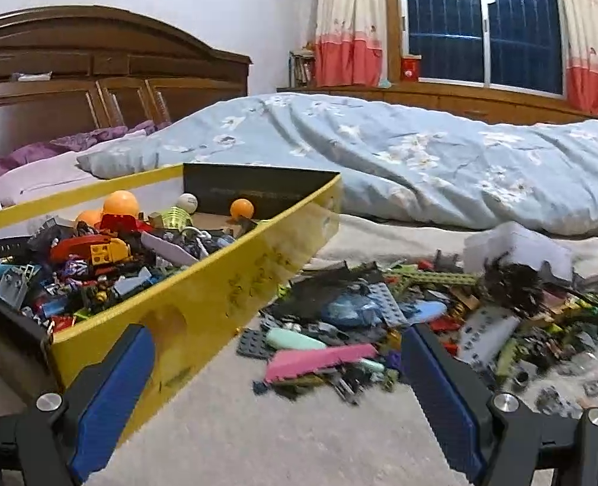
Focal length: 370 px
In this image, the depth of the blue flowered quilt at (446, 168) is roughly 67.0 centimetres.
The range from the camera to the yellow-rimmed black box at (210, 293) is 24.5 centimetres.
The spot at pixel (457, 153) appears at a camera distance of 68.4 centimetres.
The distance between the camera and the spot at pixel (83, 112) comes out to 102.4 centimetres.
